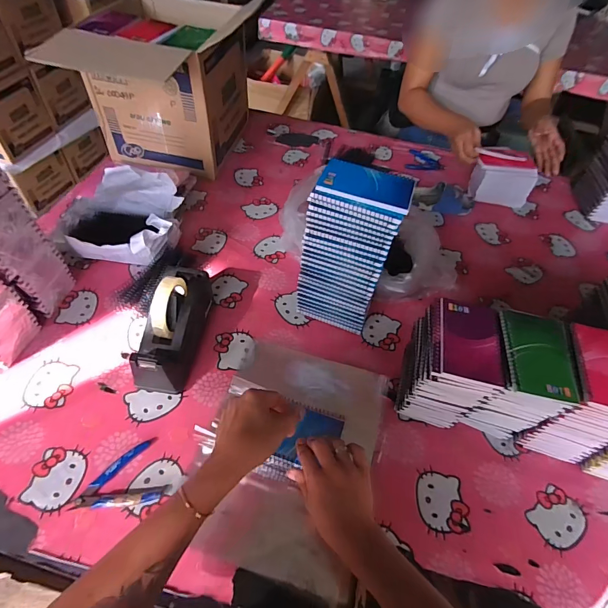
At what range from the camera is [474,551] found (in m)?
0.51

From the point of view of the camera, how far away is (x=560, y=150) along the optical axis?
918 millimetres

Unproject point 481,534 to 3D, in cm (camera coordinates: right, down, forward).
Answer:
(25.0, 32.5, 52.6)

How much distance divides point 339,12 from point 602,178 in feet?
6.44

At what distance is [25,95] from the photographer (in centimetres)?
178.7

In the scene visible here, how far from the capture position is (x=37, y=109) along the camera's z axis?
1.86 meters

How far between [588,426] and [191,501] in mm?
530

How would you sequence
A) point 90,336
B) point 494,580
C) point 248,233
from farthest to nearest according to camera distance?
point 248,233
point 90,336
point 494,580

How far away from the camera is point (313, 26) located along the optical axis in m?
1.89

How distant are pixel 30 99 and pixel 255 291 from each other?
188.2cm

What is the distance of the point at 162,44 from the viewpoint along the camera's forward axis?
0.80 meters

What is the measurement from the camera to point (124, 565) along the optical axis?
1.067 feet

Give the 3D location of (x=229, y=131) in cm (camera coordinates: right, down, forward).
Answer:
(-20.1, -46.2, 100.2)

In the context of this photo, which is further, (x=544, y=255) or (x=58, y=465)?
(x=544, y=255)

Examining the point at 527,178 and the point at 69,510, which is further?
the point at 527,178

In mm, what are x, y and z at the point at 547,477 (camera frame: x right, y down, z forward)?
(381, 271, 584)

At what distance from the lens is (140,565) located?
1.075 ft

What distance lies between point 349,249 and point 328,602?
18.65 inches

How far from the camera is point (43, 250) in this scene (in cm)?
65.6

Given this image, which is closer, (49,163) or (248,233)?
(248,233)

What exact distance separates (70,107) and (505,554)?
257.6 centimetres

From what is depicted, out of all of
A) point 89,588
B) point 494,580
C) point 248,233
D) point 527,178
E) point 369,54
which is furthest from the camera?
point 369,54

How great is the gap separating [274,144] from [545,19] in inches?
31.27
